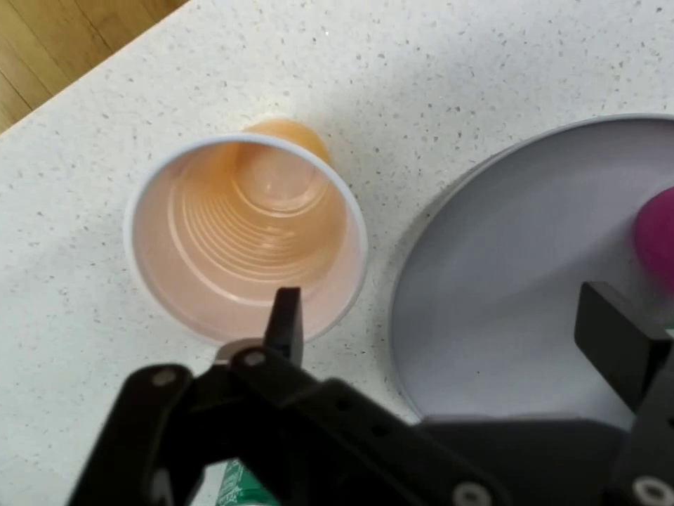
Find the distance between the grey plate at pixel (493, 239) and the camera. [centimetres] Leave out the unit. 31.6
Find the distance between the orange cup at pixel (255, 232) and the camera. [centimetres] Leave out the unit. 28.8
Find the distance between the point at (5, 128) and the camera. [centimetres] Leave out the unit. 117.1
